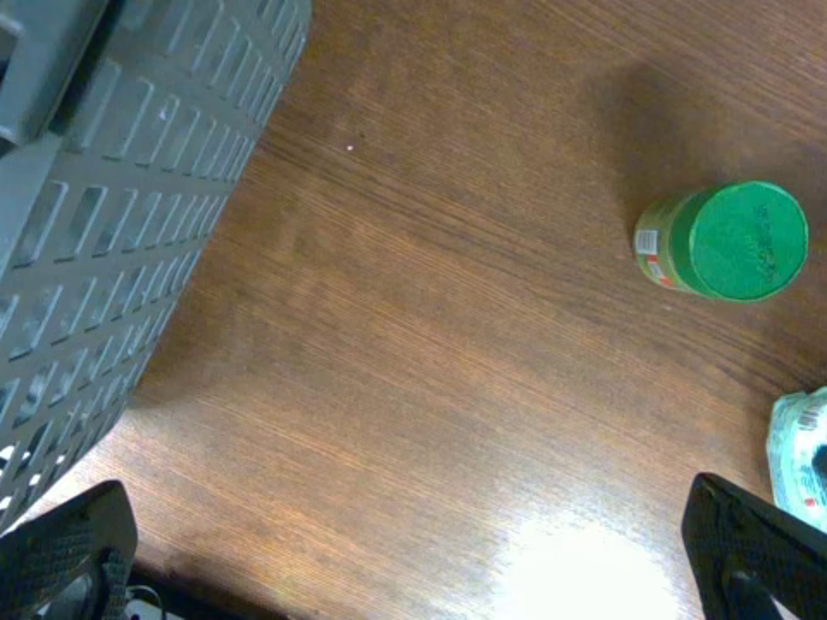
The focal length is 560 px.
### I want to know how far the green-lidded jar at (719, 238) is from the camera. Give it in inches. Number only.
12

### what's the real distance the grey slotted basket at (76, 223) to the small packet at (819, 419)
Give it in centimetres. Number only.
43

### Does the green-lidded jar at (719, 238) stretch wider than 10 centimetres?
no

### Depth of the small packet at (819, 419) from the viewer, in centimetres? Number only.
36

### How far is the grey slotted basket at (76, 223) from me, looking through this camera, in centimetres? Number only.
18

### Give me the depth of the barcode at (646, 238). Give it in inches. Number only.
14

